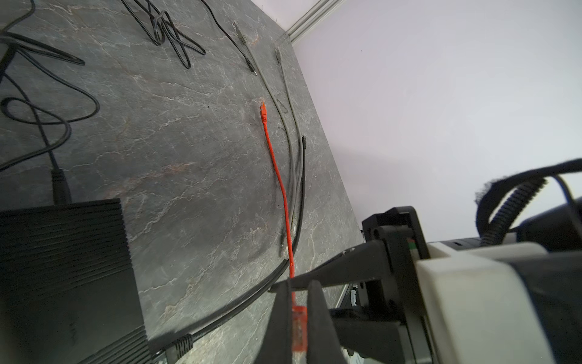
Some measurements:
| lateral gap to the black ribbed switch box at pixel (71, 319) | 0.131 meters to the left |
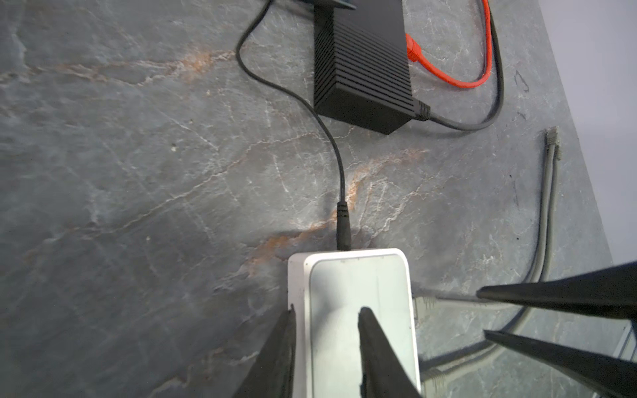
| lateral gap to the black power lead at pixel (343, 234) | 0.014 meters to the right |
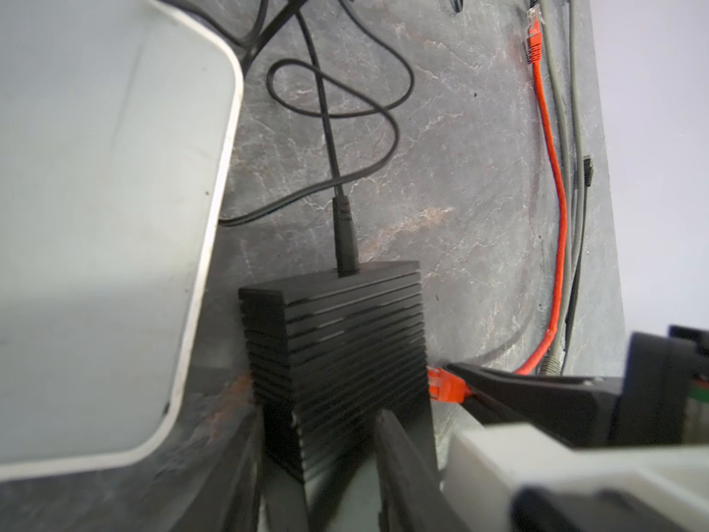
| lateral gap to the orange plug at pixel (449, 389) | 0.068 meters to the right |
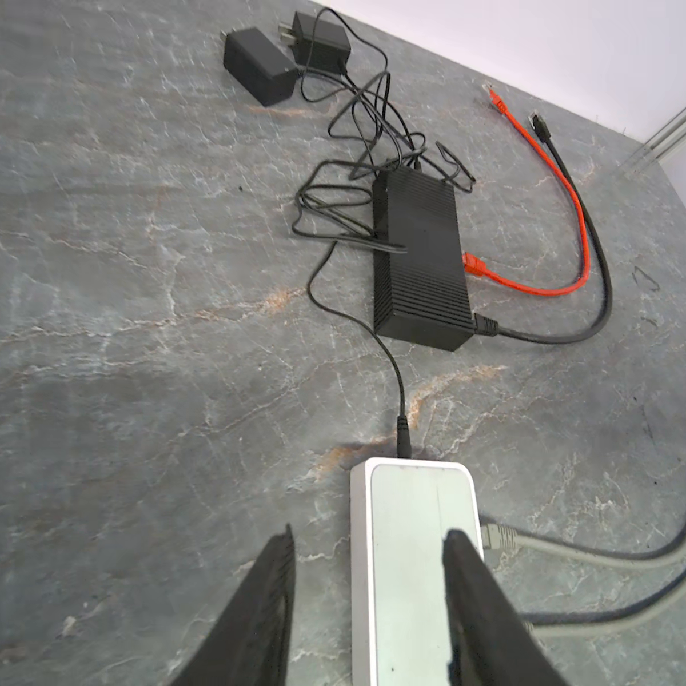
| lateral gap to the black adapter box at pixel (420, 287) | 0.045 meters to the right |
